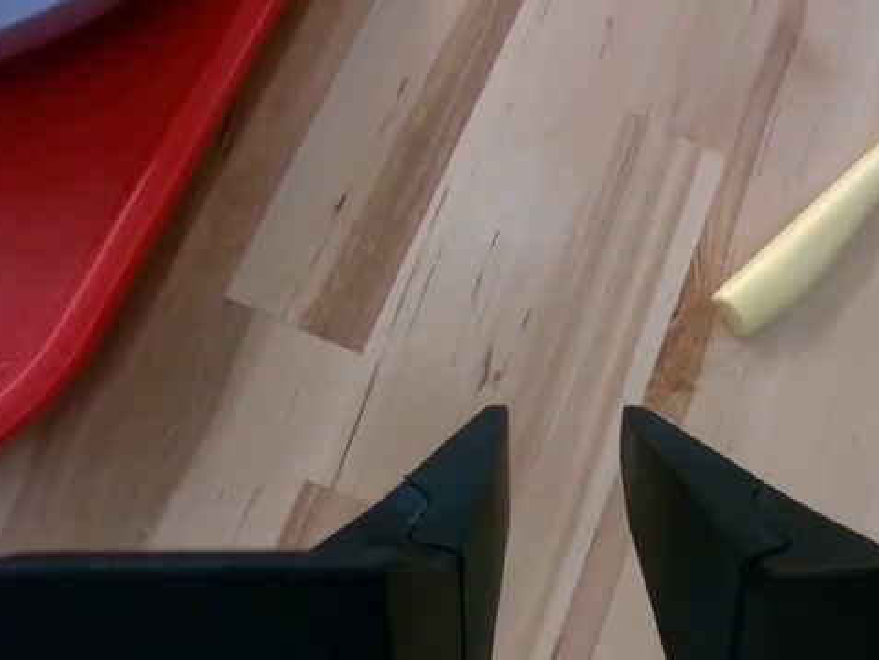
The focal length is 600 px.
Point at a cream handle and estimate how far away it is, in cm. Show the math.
Pixel: (790, 264)
Edge pixels: (809, 208), (844, 246)
Size in the image = sqrt((844 - 809)^2 + (246 - 208)^2) = 52 px
True size: about 1.8 cm
Depth = focal length * true size / size in the image = 600 * 1.8 / 52 = 20.8 cm
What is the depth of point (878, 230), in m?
0.21
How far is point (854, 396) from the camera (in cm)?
20.4
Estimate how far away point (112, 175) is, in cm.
17.1
